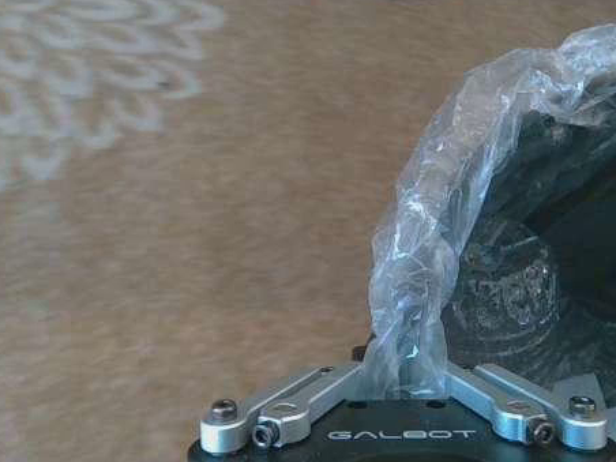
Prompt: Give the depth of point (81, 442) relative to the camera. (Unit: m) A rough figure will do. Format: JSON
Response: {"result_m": 0.40}

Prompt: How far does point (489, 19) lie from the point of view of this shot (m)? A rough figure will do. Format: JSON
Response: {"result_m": 0.66}

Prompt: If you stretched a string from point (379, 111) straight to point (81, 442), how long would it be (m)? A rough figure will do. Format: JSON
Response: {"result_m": 0.40}

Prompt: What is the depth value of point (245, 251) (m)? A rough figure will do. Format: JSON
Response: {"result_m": 0.48}

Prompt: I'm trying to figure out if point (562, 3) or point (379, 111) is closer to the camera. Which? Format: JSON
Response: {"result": "point (379, 111)"}

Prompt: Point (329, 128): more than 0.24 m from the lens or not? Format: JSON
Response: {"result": true}

